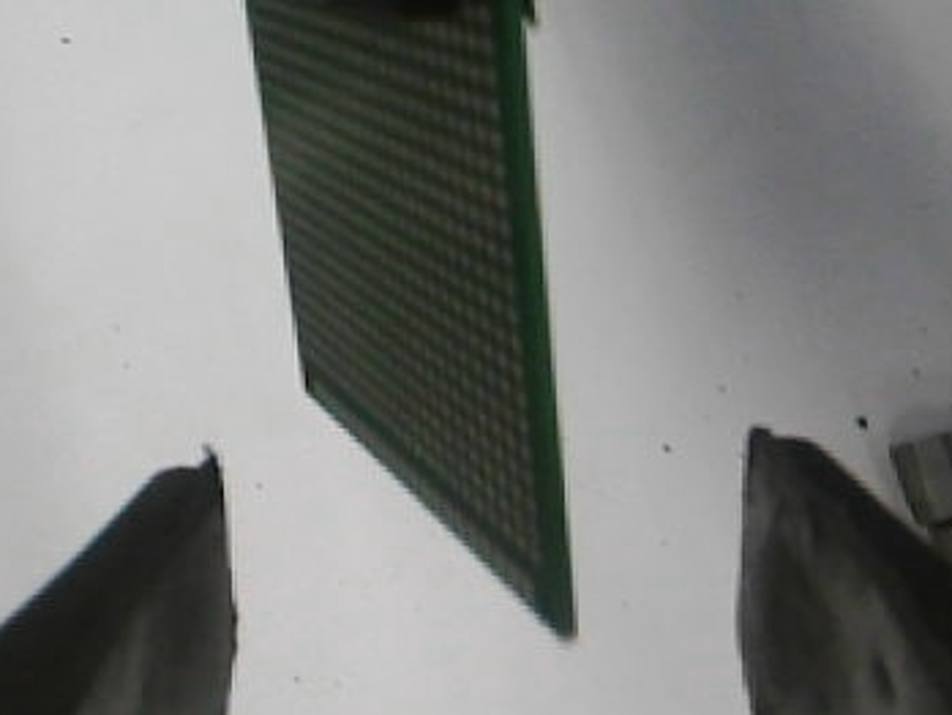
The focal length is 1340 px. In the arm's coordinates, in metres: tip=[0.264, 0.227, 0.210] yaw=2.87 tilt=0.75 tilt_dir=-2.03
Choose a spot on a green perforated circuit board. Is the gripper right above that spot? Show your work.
Green perforated circuit board: at (394, 115)
Where the gripper would land: (475, 570)
Offset right in the picture ≈ -0.009 m
Offset up in the picture ≈ 0.040 m
Picture right, in the arm's axes = (cos(yaw), sin(yaw)) = (cos(2.87), sin(2.87)) = (-0.963, 0.268)
Picture up, in the arm's axes = (-sin(yaw), cos(yaw)) = (-0.268, -0.963)
Move = offset right × picture right + offset up × picture up = -0.009 × (-0.963, 0.268) + 0.040 × (-0.268, -0.963) = (-0.002, -0.041) m
New position = tip + move = (0.264, 0.227) + (-0.002, -0.041) = (0.262, 0.186) m
Length of the move = √((-0.002)² + (-0.041)²) = 0.041 m
Lined up (within 0.02 m)? 0.041 ≥ 0.02, so no
